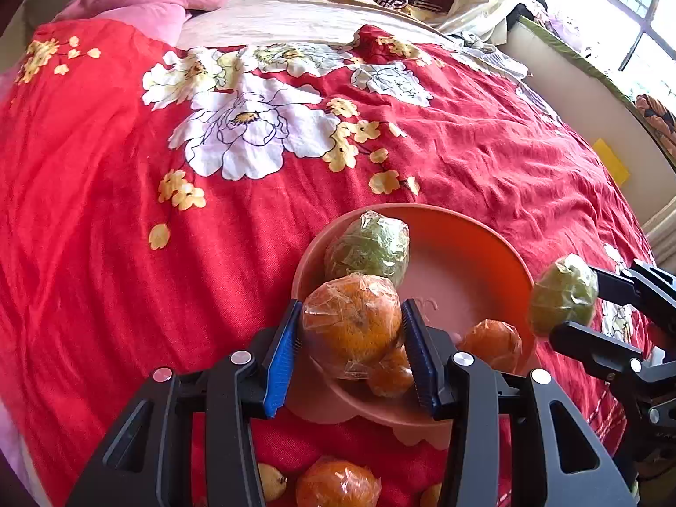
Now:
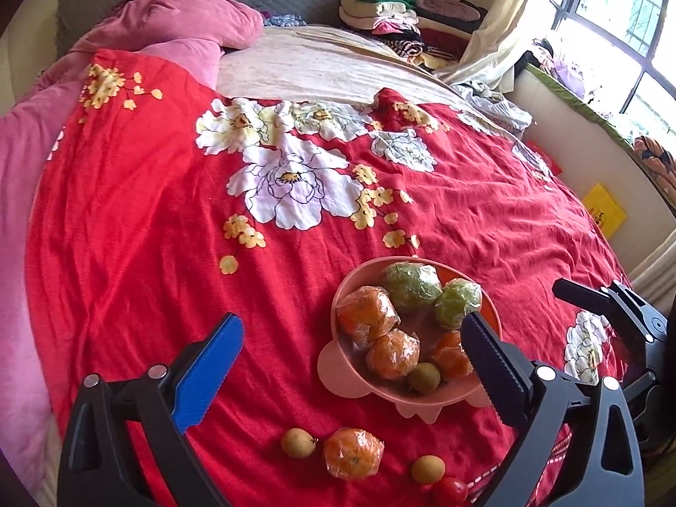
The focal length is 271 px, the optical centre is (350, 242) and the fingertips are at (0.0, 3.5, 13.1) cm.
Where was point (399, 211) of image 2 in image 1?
[389, 146]
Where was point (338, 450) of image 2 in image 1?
[314, 500]
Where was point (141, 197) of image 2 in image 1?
[73, 170]
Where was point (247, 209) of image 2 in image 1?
[186, 161]
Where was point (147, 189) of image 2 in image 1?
[80, 159]
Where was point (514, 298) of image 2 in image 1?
[545, 258]
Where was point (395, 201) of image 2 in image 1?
[383, 135]
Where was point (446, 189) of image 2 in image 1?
[448, 123]
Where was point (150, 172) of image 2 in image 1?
[82, 138]
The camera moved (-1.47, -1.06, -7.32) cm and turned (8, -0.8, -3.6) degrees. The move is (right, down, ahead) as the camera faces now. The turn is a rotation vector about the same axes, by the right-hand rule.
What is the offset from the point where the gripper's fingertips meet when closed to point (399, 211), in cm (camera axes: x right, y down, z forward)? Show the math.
Same point in image 1: (389, 146)
Lens distortion: too large to triangulate
Depth by eye ≈ 28.6 cm
Right of the camera = (x − centre x) × depth ÷ focal length = (399 − 350) × 28.6 ÷ 271 = 5.2 cm
Down from the camera = (y − centre y) × depth ÷ focal length = (211 − 242) × 28.6 ÷ 271 = -3.3 cm
Offset = (right, down, depth) − fingertips = (5.2, -3.3, 28.6) − (0.0, 3.5, 13.1) = (5.2, -6.8, 15.5) cm
If I closed now, would that point be between the fingertips? no
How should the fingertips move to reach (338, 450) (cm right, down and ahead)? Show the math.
Same point in image 1: (314, 500)
Lens distortion: too large to triangulate
Depth by eye ≈ 13.4 cm
Right of the camera ≈ -0.7 cm
Down from the camera ≈ 13.2 cm
Offset = (right, down, depth) − fingertips = (-0.7, 13.2, 13.4) − (0.0, 3.5, 13.1) = (-0.7, 9.7, 0.3) cm
If I closed now, would that point be between the fingertips? no
